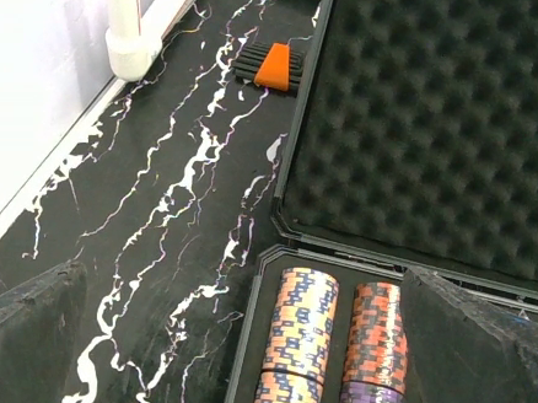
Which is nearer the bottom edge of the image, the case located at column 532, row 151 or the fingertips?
the fingertips

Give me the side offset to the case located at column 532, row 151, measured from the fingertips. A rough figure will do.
right 19 cm

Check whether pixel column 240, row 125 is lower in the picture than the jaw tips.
no

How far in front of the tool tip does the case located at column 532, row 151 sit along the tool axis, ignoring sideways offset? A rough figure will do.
18 cm

